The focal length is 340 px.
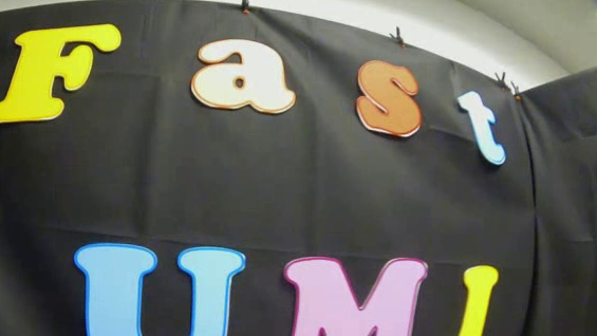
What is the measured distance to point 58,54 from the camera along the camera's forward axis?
646 mm

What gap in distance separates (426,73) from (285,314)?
2.759 ft

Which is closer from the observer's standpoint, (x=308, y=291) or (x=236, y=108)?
(x=308, y=291)

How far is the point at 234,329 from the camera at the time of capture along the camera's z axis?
1.864ft

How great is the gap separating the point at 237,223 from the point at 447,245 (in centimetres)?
51.3

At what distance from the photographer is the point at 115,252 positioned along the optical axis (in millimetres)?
543

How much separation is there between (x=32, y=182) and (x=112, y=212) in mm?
194

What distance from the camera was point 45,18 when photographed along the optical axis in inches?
26.71

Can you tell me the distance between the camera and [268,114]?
2.470ft

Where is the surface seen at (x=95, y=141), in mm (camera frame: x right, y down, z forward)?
(-406, -79, 604)

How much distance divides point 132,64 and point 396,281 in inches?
31.97

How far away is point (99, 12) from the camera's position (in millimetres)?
739

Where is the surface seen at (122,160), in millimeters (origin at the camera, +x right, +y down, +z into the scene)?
(-348, -28, 612)

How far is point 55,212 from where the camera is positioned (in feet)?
1.715

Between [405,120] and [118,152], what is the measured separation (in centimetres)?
69.1

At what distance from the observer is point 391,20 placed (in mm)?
1053

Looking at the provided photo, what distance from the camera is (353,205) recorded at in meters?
0.726

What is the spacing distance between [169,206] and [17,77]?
541 mm

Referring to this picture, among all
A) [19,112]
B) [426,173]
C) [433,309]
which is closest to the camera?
[19,112]

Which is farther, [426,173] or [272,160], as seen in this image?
[426,173]

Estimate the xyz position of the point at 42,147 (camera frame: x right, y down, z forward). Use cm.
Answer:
(-51.4, -7.6, 55.5)

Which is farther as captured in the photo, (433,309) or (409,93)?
(409,93)

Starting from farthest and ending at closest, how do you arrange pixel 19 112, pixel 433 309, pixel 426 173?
pixel 426 173
pixel 433 309
pixel 19 112
